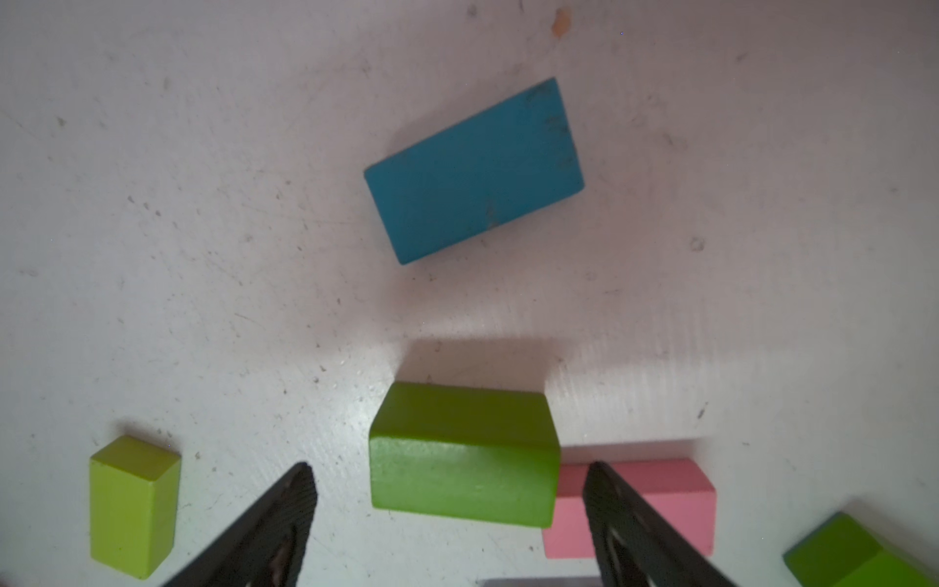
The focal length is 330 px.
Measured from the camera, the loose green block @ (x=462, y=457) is 11 cm away.
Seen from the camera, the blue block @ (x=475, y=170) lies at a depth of 10 cm.
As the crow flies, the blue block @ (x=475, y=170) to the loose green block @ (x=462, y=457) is 8 cm.
